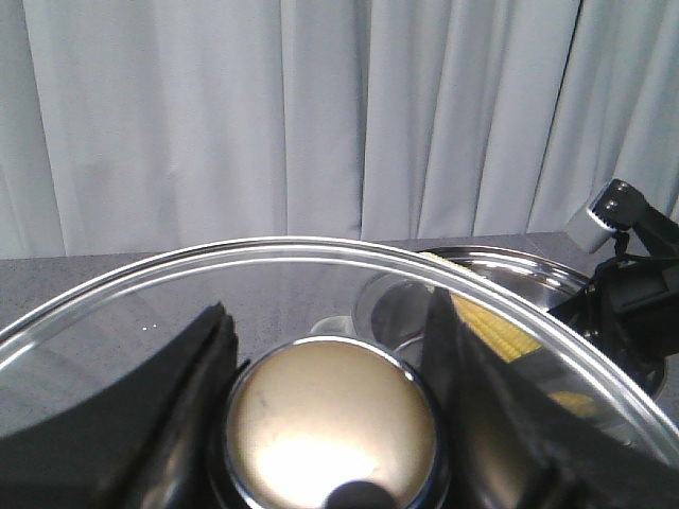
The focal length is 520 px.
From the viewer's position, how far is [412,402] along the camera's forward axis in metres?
0.099

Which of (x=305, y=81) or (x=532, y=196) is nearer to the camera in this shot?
(x=305, y=81)

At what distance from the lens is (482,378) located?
0.090 m

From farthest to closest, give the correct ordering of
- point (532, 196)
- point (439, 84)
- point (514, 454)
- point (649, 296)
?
point (532, 196)
point (439, 84)
point (649, 296)
point (514, 454)

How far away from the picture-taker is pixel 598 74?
2.542ft

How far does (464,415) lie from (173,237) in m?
0.737

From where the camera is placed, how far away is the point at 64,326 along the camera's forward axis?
6.73 inches

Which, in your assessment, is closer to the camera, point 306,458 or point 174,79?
point 306,458

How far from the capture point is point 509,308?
19.5 cm

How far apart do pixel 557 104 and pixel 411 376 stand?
77.3cm

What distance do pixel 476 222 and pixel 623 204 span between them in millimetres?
527

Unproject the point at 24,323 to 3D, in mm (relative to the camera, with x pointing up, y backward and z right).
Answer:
(-29, -166, -100)

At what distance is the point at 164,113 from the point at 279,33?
18.5cm

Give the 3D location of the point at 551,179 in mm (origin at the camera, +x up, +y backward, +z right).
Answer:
(82, -834, 336)

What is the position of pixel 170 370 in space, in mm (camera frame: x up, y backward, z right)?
(-23, -87, -28)

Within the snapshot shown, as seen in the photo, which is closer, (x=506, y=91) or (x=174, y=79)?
(x=174, y=79)

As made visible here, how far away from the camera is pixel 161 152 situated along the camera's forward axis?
71.6 centimetres

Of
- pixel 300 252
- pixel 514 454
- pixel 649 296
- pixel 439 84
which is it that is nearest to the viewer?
pixel 514 454

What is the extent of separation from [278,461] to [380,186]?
2.305 feet

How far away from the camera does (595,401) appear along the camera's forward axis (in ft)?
0.558

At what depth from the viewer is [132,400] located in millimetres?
78

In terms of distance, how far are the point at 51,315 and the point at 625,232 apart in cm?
31.7

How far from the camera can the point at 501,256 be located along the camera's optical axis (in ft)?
1.665
